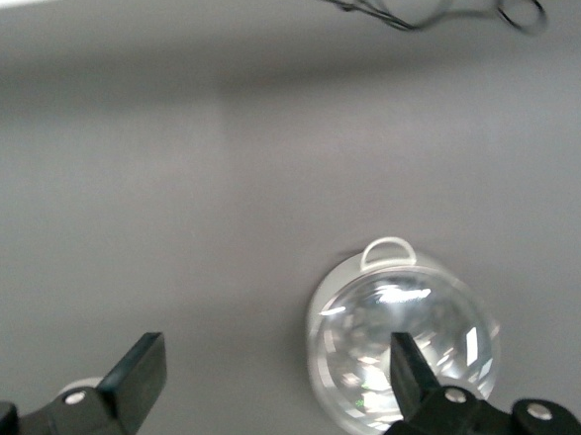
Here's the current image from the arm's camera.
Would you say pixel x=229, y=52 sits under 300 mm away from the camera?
No
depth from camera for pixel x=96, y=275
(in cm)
~64.3 cm
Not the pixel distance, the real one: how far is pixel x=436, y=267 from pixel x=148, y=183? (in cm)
~45.9 cm
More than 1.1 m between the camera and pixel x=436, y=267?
No
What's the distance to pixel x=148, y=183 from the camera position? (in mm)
~624 mm
